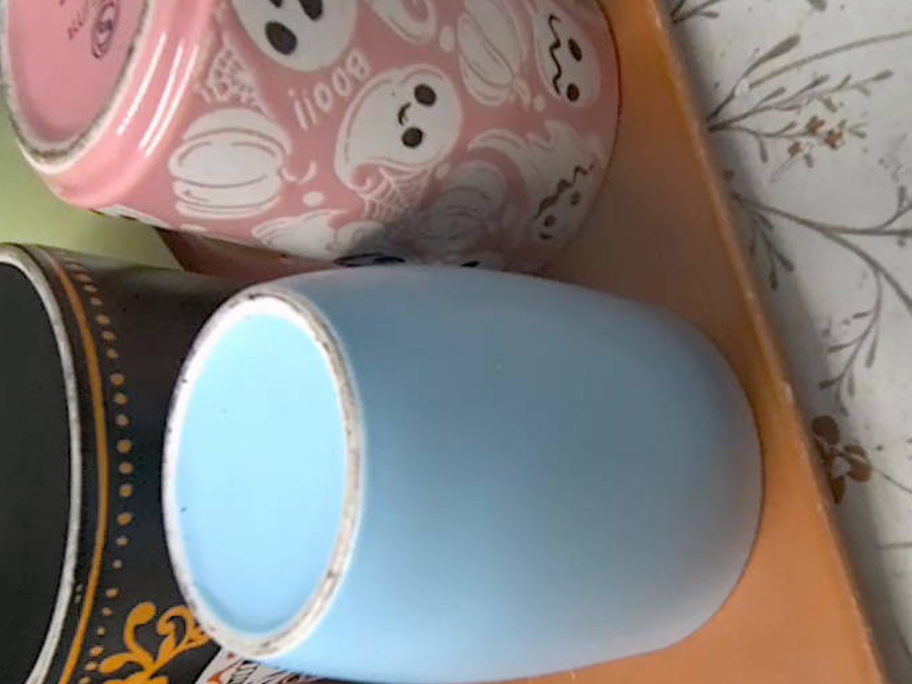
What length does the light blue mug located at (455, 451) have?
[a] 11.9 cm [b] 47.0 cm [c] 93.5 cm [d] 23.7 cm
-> a
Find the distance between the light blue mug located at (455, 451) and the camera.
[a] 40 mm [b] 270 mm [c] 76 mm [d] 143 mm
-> d
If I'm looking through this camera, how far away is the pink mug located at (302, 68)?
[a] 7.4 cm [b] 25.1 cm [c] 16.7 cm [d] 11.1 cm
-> c
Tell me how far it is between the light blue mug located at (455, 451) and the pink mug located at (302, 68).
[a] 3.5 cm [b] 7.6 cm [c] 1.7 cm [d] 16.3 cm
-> b
